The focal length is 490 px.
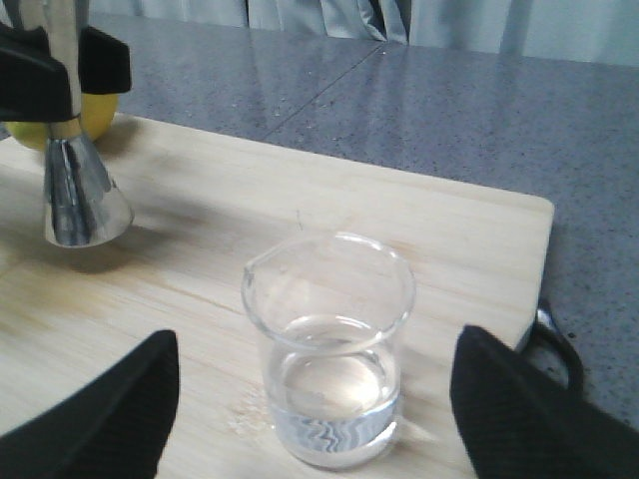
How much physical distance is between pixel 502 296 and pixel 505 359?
0.122 m

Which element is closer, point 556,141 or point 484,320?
point 484,320

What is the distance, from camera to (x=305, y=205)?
27.9 cm

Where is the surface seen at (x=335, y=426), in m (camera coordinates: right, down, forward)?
(0.004, 0.066, 0.163)

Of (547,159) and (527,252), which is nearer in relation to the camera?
(527,252)

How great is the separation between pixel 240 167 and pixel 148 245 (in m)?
0.091

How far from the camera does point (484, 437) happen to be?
10.0 centimetres

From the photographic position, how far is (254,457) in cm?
15.6

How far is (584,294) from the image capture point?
236 mm

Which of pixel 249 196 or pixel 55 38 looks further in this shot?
pixel 249 196

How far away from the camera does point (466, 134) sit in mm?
388

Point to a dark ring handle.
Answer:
(554, 344)

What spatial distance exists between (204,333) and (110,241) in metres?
0.090

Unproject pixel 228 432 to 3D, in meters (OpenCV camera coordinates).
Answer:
(-0.032, 0.067, 0.163)

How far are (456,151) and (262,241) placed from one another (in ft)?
0.606

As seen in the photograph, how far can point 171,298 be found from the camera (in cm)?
21.7

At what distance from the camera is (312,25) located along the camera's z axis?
63.8cm

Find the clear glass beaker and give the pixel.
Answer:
(329, 349)

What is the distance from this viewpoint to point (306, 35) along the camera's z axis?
2.085ft
